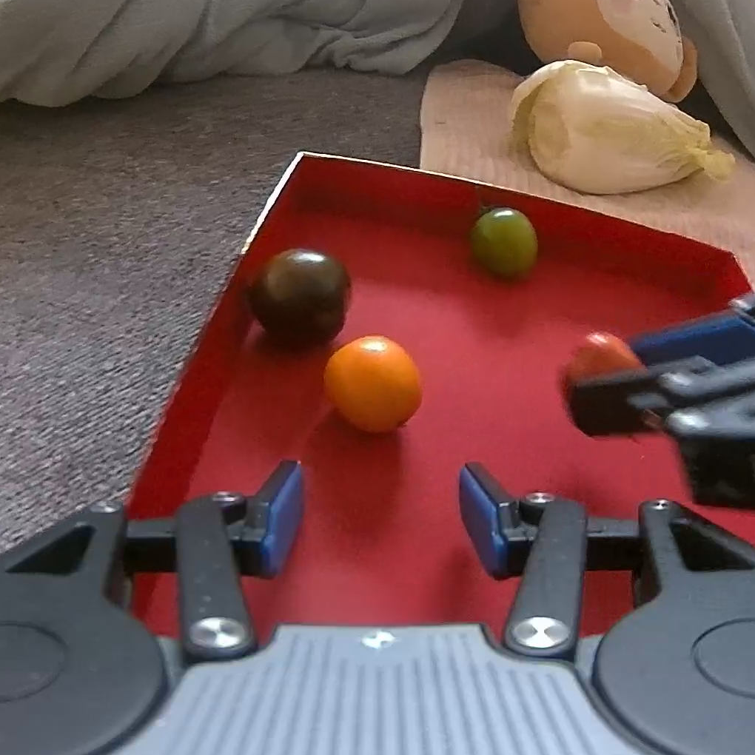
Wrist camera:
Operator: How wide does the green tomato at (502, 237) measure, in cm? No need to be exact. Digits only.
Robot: 3
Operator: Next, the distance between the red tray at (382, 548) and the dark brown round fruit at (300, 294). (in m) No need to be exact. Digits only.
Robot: 0.09
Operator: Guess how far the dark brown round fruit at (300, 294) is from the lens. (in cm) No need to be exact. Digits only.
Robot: 19
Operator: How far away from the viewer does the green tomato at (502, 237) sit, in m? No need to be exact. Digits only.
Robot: 0.24
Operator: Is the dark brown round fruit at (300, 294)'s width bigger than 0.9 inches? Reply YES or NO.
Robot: YES
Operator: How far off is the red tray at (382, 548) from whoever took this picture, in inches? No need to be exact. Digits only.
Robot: 6
